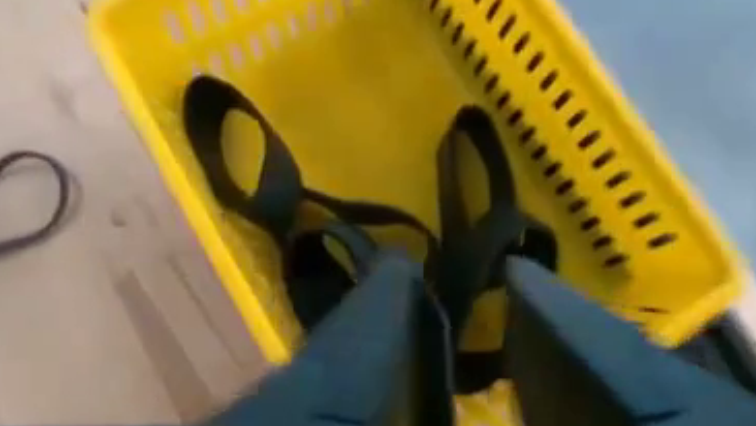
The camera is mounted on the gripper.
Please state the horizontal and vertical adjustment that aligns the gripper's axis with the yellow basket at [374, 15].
Left: 21mm and up: 24mm.

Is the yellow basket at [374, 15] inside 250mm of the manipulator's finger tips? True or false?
True.

